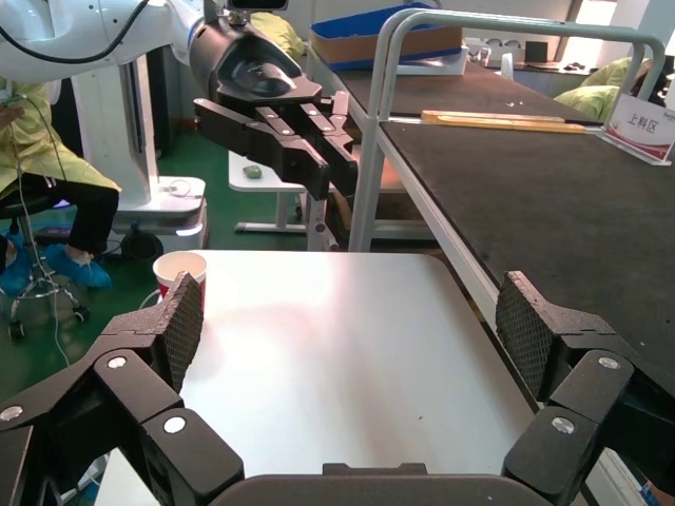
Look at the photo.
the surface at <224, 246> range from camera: 2487 millimetres.
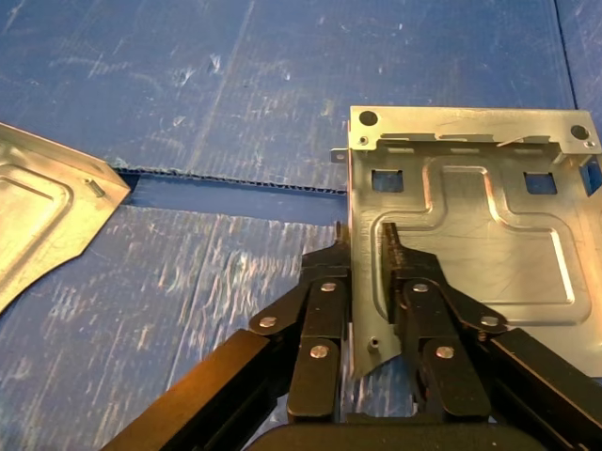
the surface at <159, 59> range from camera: 285 millimetres.
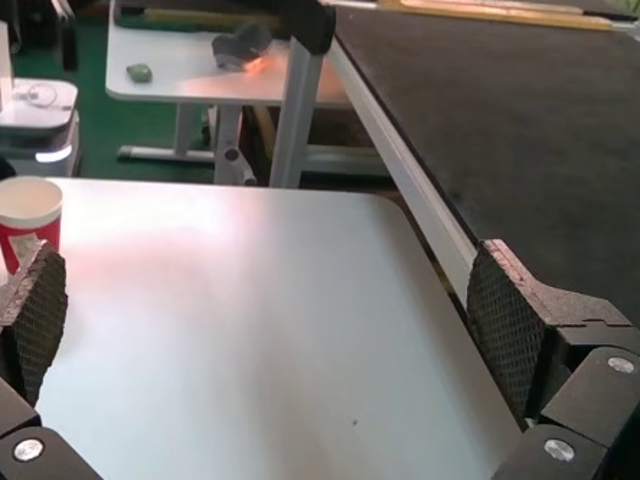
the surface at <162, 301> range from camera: 740 millimetres.
